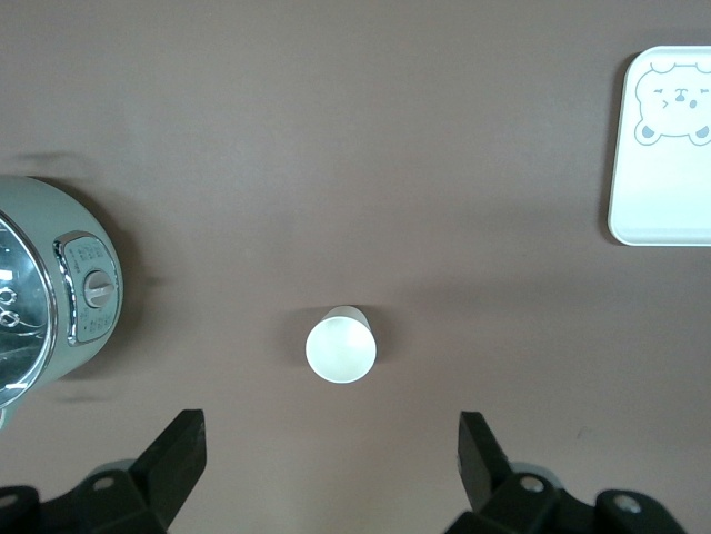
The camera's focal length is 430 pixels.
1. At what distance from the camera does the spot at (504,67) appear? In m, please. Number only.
0.488
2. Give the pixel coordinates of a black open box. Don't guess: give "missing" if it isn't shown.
missing
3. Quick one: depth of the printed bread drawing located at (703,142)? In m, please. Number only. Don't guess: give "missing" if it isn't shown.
missing
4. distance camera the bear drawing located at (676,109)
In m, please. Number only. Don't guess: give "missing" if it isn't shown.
0.490
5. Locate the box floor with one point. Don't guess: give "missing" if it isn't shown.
missing
